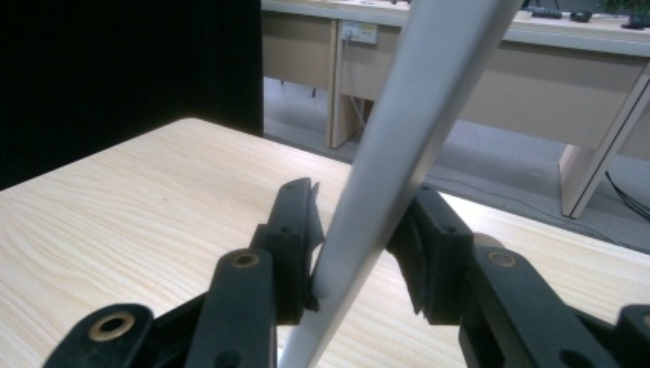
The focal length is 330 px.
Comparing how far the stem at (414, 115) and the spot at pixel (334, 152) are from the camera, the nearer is the stem at (414, 115).
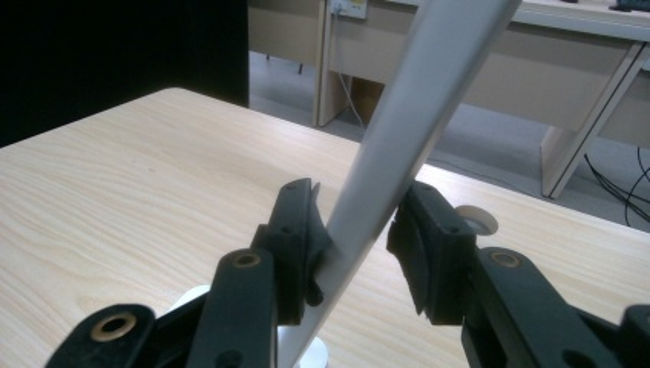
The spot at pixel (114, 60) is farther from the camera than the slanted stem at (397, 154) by 86cm.
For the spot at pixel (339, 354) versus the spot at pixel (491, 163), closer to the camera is the spot at pixel (339, 354).
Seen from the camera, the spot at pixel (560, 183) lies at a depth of 147cm.
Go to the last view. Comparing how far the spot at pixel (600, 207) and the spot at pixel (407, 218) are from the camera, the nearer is the spot at pixel (407, 218).
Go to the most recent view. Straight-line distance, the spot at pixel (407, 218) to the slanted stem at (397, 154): 3cm.
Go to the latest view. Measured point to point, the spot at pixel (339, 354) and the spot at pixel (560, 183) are 162cm apart.
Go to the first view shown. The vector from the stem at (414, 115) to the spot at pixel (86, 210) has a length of 45cm.
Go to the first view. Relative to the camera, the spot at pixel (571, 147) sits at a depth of 171cm.
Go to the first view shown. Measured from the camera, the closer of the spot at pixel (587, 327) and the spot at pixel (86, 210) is the spot at pixel (587, 327).
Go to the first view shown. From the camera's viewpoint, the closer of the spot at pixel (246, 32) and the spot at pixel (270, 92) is the spot at pixel (246, 32).
